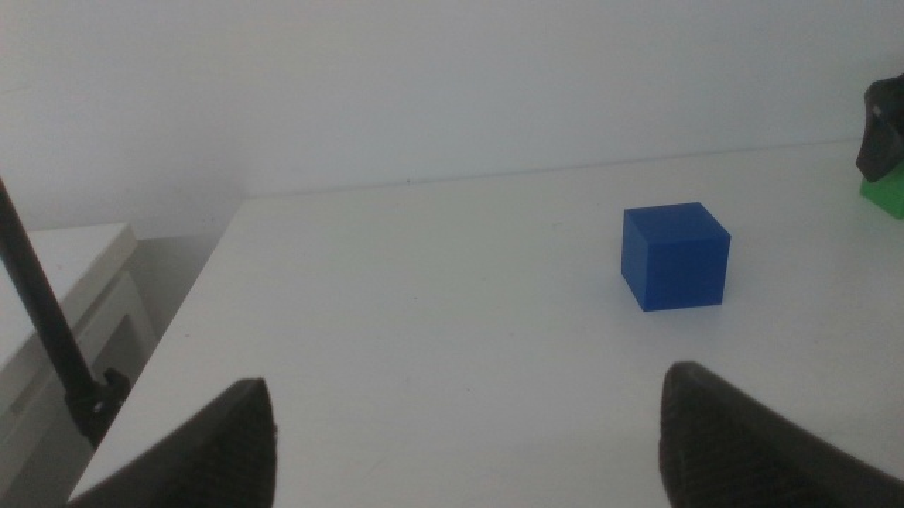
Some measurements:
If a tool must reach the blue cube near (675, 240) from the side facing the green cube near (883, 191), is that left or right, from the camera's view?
right
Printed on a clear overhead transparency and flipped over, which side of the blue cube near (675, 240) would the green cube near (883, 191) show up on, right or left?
left
